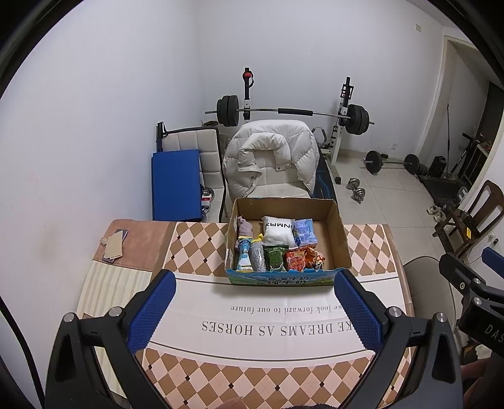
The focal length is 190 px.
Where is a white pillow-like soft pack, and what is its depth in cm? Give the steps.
Pixel: (279, 230)
Edges: (263, 230), (292, 233)
Span in pixels = sqrt((292 - 263)**2 + (233 - 230)**2) = 29 px
True span ~ 8.9 cm
Distance = focal length * true span / span in pixels = 190 * 8.9 / 29 = 58.3 cm
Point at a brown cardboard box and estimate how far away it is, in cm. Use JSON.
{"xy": [339, 229], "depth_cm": 54.6}
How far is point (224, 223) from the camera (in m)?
0.682
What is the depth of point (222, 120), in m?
1.593
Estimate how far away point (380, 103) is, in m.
1.620
